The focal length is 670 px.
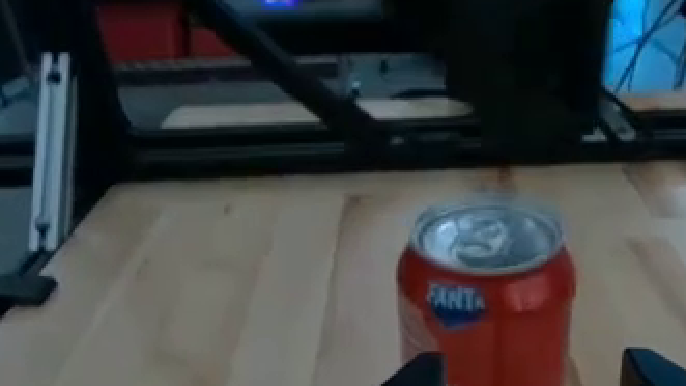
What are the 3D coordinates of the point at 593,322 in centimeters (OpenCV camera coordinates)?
(14.6, 7.5, 37.2)

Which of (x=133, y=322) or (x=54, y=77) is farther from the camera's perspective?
(x=54, y=77)

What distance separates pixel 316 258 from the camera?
47.1 cm

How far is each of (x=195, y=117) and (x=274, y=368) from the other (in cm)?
43.1

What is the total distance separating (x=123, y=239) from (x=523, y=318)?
0.380 m

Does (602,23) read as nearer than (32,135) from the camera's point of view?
Yes

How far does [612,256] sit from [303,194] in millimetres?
252

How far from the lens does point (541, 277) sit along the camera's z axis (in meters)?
0.212

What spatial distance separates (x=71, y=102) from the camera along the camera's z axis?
55.7 centimetres

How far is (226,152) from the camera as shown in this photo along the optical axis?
24.06 inches

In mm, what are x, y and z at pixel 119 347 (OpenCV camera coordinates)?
(-126, 89, 405)

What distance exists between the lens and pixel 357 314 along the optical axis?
407 millimetres

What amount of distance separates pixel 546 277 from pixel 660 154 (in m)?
0.406

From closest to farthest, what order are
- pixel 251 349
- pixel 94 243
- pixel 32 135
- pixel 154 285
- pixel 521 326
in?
pixel 521 326
pixel 251 349
pixel 154 285
pixel 94 243
pixel 32 135

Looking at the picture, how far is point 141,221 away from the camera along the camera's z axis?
0.546 metres

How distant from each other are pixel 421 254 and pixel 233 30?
14.72 inches

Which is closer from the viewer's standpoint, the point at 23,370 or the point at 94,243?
the point at 23,370

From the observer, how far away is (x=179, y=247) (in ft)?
1.649

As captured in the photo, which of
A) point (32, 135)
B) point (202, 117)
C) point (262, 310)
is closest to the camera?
point (262, 310)

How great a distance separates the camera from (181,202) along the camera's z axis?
1.870 ft

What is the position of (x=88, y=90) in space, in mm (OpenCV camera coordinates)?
(-194, -78, 577)

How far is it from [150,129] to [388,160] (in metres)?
0.222

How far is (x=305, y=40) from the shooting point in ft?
3.037
